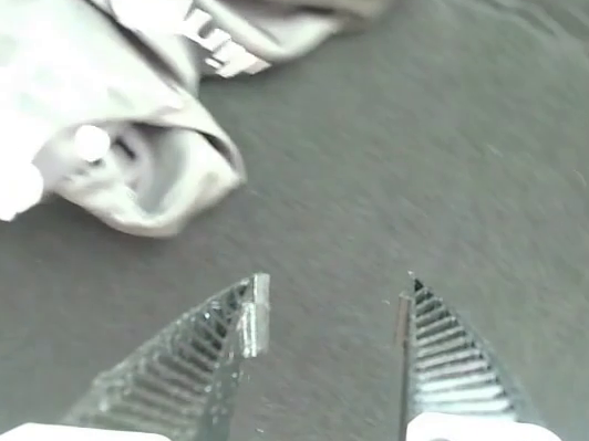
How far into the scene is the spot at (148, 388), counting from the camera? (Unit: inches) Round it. 3 inches
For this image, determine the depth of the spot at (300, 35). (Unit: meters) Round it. 0.19 meters
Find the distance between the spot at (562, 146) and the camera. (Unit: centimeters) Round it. 19 centimeters
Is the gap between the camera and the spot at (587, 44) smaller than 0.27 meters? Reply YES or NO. YES
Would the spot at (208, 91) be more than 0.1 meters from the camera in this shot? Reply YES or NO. YES
